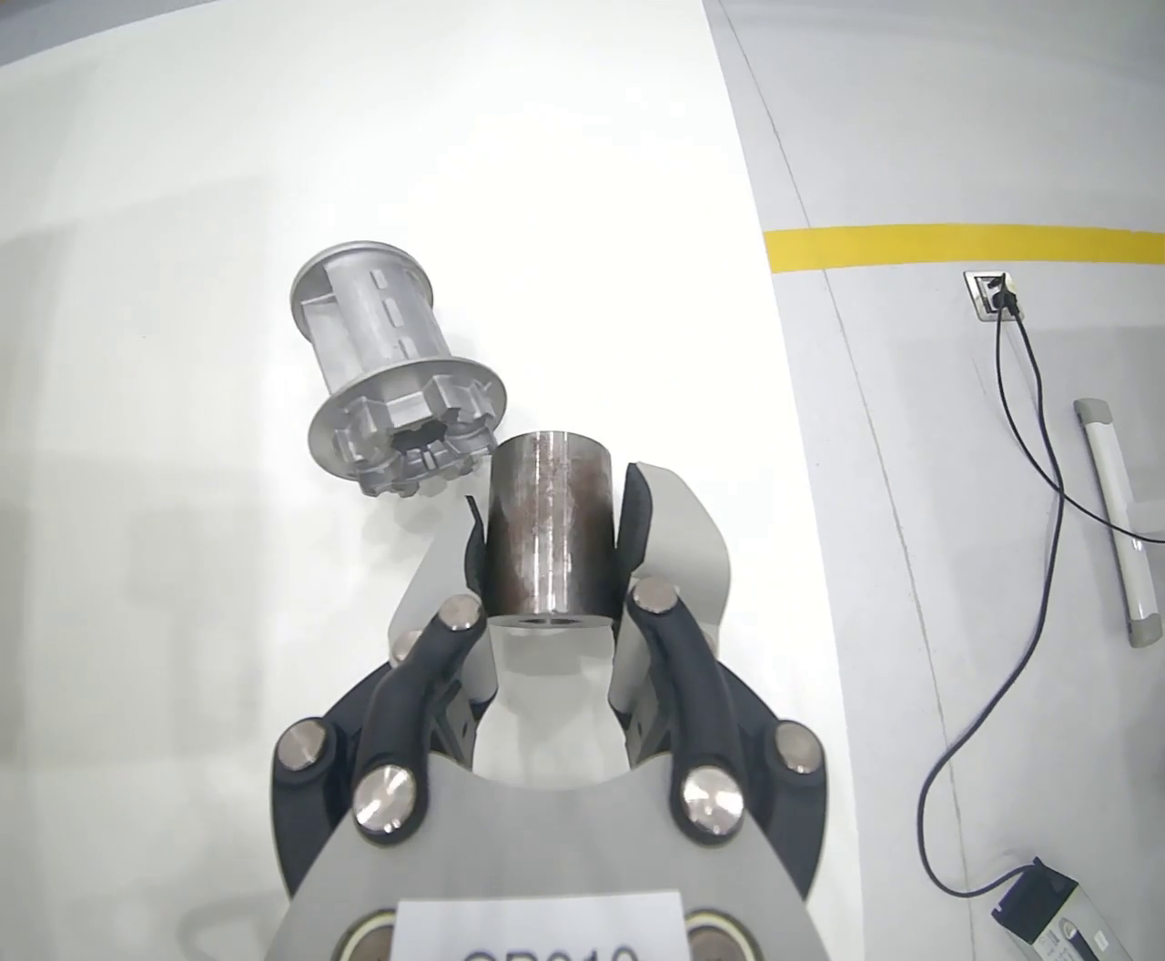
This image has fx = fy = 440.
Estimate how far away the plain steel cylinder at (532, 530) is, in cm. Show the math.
Actual span ≈ 3.2 cm
Endpoints: (488, 532), (613, 527)
Apparent span = √((613 - 488)² + (532 - 527)²) = 125 px
Distance from the camera = focal length · actual span / apparent span = 440 · 3.2 / 125 = 11.3 cm
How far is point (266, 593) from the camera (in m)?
0.15
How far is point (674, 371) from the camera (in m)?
0.17
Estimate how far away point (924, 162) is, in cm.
96.3
